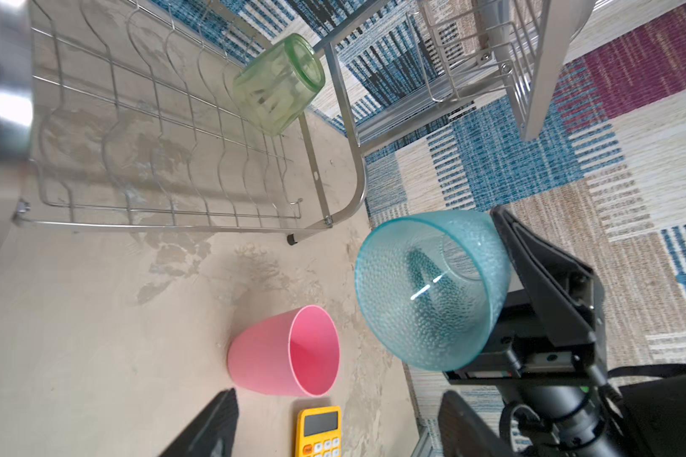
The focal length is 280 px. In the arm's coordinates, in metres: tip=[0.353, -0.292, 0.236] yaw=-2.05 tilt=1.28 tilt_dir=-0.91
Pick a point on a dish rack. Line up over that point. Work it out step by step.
Dish rack: pixel (122, 144)
Going straight down, the gripper lands at: (78, 430)
Error right in the picture ≈ -0.059 m (measured parallel to the ground, though from here the point appears right of the landing spot)
Error up in the picture ≈ 0.220 m
Picture right, in the arm's axes = (cos(yaw), sin(yaw)) = (cos(-2.05), sin(-2.05)) = (-0.461, -0.887)
Picture up, in the arm's axes = (-sin(yaw), cos(yaw)) = (0.887, -0.461)
Move = error right × picture right + error up × picture up = -0.059 × (-0.461, -0.887) + 0.220 × (0.887, -0.461) = (0.222, -0.049) m
Goal = tip + move = (0.353, -0.292) + (0.222, -0.049) = (0.575, -0.341) m
Length of the move = √(0.222² + (-0.049)²) = 0.227 m
Lined up already (within 0.02 m)? 0.227 ≥ 0.02, so no
